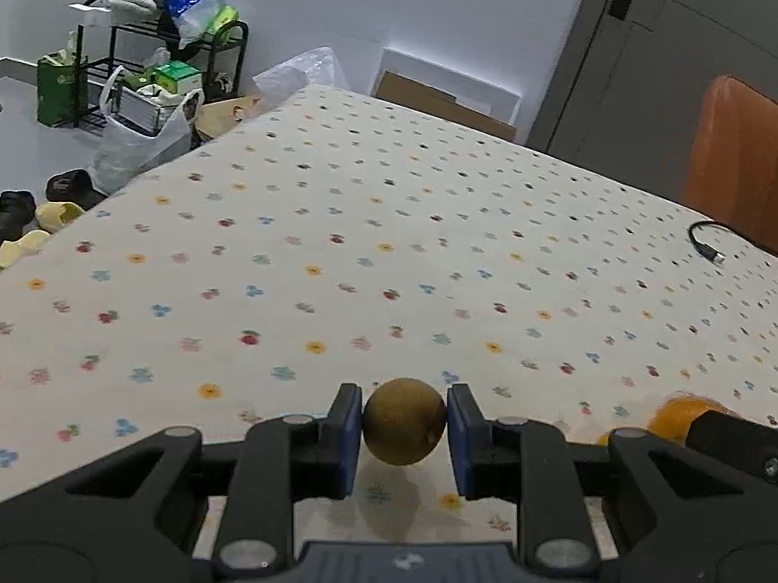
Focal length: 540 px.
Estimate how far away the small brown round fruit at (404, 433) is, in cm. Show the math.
Real size ≈ 2.4 cm
Opposite edges: (404, 378), (404, 465)
Size in pixels = 465 − 378 = 87 px
Depth = focal length × real size / size in pixels = 540 × 2.4 / 87 = 14.9 cm
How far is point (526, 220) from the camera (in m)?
0.367
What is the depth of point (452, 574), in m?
0.056
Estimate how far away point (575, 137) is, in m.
1.641
